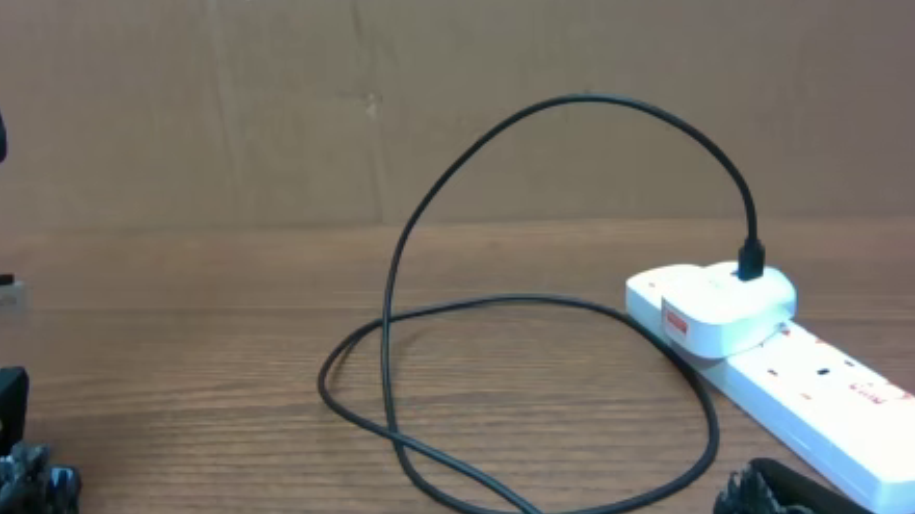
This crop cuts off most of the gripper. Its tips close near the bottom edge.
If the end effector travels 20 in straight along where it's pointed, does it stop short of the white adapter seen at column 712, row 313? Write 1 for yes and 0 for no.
0
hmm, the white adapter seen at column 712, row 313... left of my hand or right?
right
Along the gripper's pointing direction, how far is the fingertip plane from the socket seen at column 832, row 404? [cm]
about 19.5 cm
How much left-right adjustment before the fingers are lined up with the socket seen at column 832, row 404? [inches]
8.1 in to the right
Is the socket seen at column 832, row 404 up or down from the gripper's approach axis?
down
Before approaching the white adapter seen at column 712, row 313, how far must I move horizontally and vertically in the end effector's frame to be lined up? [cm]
16.4 cm to the right, 11.6 cm down
